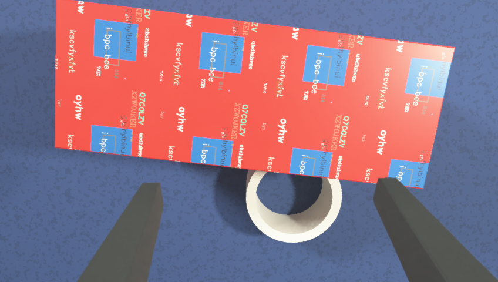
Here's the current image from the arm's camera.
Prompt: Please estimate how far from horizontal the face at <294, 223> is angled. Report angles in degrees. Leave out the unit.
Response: 90

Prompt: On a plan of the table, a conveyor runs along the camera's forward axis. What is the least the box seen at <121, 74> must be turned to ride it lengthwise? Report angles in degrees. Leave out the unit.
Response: 82

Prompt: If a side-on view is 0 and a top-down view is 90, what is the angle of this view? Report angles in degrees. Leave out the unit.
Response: 78

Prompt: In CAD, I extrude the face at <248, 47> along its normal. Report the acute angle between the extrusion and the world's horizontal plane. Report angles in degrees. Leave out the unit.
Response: 90

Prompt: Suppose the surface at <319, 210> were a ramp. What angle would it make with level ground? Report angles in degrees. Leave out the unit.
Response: 90

